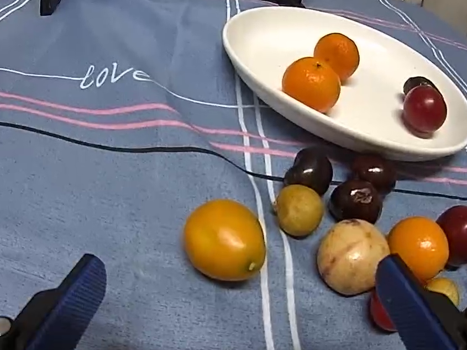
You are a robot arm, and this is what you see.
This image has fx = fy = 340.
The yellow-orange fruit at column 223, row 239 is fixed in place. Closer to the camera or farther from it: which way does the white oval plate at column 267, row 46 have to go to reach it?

closer

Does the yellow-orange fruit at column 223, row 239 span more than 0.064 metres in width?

no

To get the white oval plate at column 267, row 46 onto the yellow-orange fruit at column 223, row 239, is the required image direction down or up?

down

